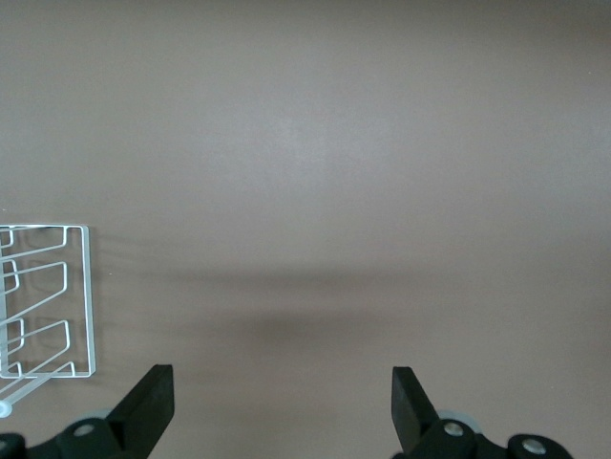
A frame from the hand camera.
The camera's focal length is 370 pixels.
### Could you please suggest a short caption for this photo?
Gripper above a nearly empty surface beside a white wire rack

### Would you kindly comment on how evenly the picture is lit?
The lighting is soft and a little dim, with a faint sheen and blurry shadows.

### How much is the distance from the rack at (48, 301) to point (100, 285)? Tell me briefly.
About 0.083 m, straight-line.

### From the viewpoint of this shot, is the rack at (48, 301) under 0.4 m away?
No.

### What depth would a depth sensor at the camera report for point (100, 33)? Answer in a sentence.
It's about 0.516 m away.

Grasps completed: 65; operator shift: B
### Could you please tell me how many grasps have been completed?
65 grasps

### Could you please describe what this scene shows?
A plain, greyish-beige surface fills most of the view, with soft shadows across it. A white wire rack is partly visible at the left edge. Two black gripper fingers reach in from the bottom of the frame.

